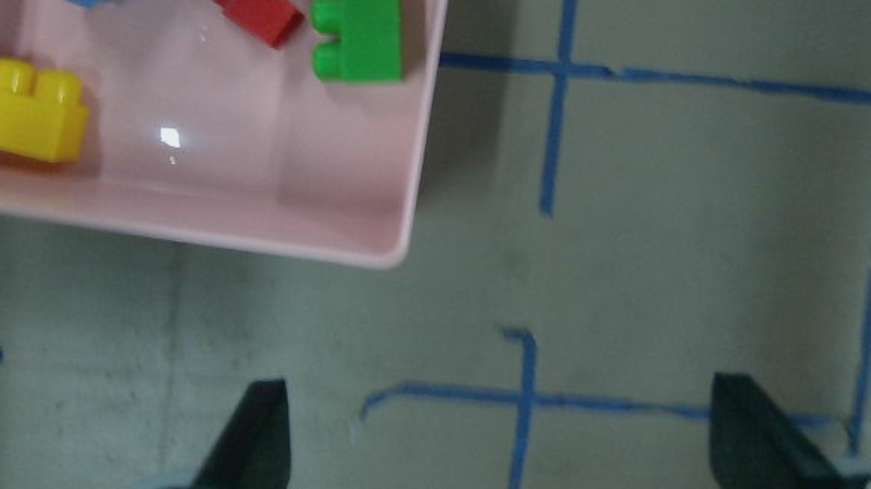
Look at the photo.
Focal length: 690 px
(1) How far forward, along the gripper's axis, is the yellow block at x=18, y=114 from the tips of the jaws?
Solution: 0.280 m
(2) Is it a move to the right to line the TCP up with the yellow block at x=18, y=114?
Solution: no
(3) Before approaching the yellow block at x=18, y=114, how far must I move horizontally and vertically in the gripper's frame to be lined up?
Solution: left: 0.280 m, up: 0.045 m
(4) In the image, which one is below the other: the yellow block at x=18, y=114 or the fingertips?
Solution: the fingertips
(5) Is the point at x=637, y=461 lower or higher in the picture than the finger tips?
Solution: lower
